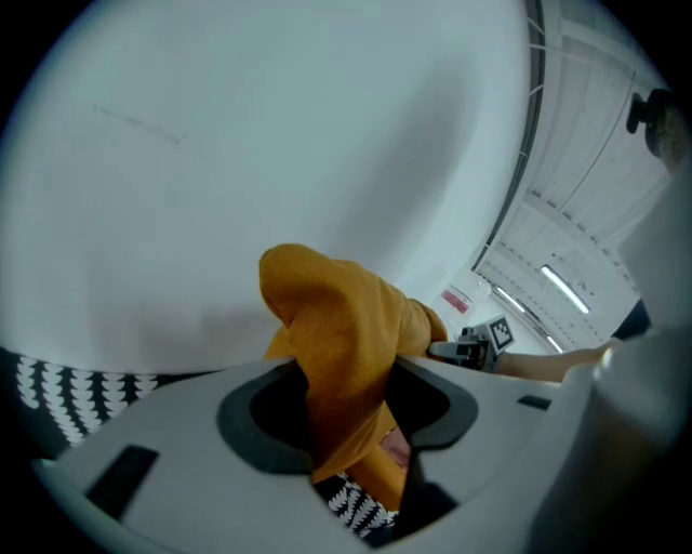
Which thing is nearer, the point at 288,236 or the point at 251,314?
the point at 288,236

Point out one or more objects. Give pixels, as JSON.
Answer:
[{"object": "orange pillow", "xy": [337, 341]}]

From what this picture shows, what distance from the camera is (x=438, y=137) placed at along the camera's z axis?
254 mm

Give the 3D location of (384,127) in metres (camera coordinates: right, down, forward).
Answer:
(0.055, -0.216, 0.184)

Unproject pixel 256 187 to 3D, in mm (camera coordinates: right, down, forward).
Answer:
(-96, -95, 149)

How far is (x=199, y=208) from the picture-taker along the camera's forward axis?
12.3 cm

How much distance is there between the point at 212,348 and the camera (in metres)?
0.233

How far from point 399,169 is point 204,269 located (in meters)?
0.336

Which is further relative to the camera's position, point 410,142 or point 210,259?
point 410,142

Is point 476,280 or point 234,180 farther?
point 476,280

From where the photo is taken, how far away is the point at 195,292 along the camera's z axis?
166mm

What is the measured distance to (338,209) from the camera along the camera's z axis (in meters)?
0.236

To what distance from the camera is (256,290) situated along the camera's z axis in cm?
23.1

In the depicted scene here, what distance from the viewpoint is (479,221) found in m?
1.020

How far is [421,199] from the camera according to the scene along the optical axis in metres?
0.356

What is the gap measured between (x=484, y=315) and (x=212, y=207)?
6.271m

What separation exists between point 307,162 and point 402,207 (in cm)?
23.6

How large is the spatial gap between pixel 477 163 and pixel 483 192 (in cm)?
37.0
